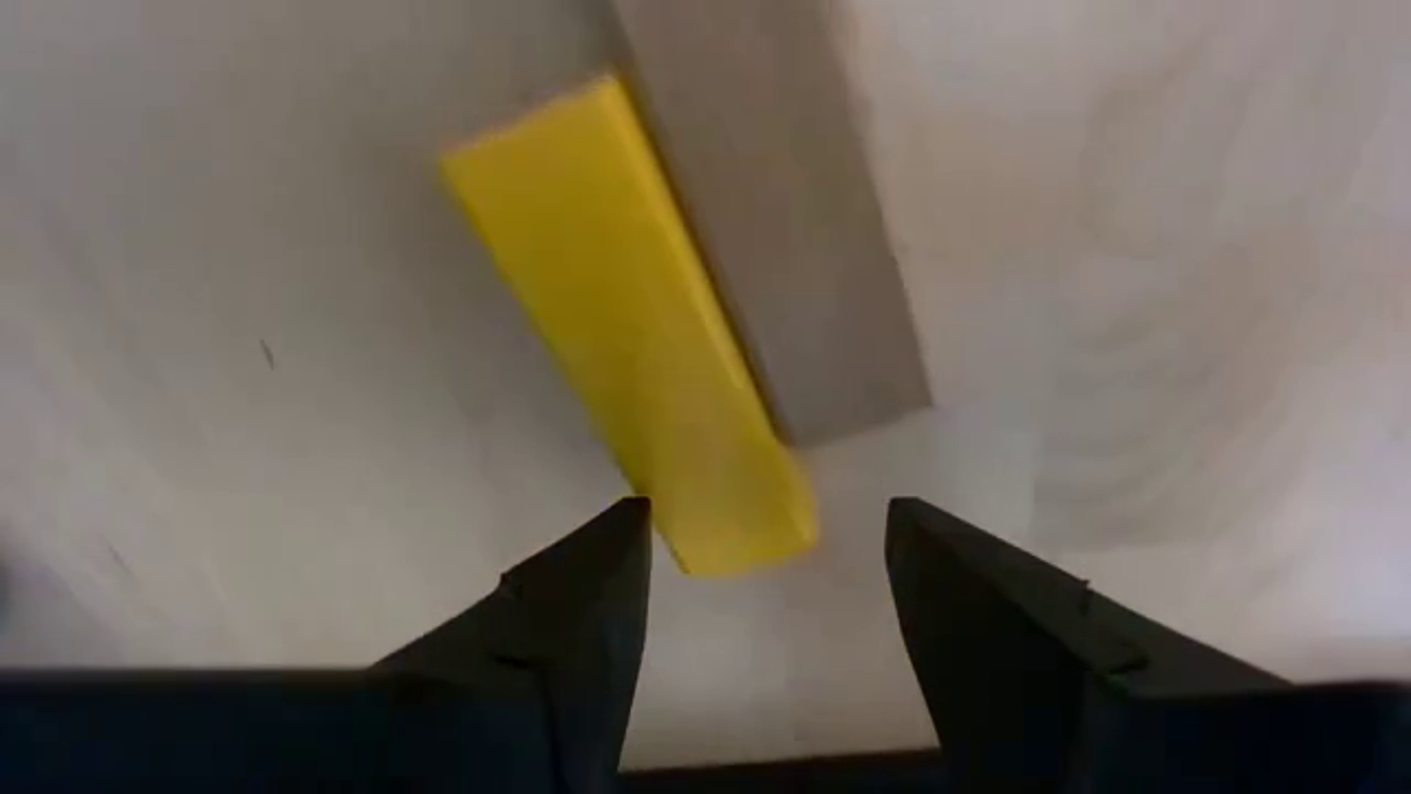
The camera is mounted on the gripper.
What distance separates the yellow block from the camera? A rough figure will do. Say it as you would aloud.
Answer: three inches
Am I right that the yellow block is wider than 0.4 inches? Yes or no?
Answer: yes
